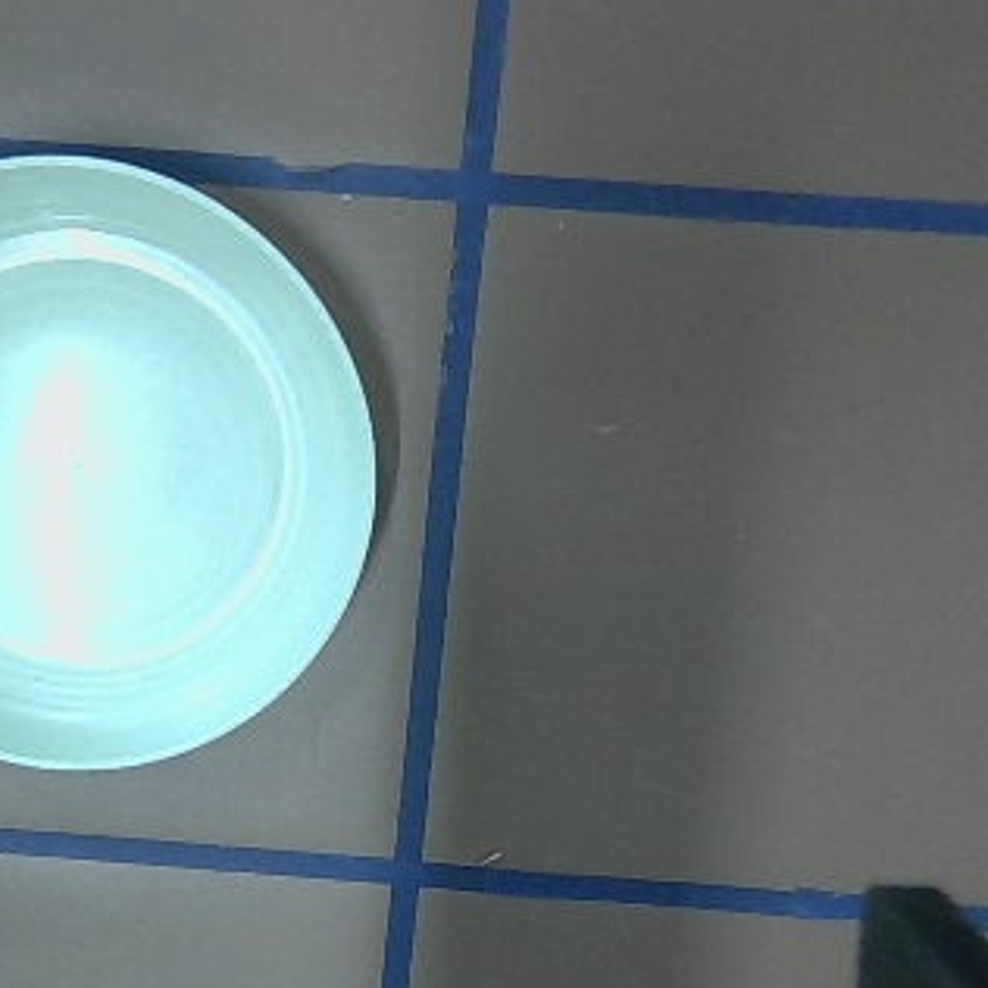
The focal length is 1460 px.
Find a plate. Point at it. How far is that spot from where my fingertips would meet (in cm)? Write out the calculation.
Where the fingertips would meet: pixel (414, 919), depth ≈ 15.9 cm
Plate: pixel (67, 442), depth ≈ 48.2 cm
Forward = object depth - fingertip depth = 48.2 - 15.9 = 32.3 cm
Right of the fingertips ≈ -9.1 cm
Down from the fingertips ≈ -7.9 cm
Distance = sqrt(forward^2 + right^2 + down^2) = sqrt(32.3^2 + (-9.1)^2 + (-7.9)^2) = 34.5 cm
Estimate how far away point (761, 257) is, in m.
0.46
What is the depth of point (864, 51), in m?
0.45
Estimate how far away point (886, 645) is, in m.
0.49
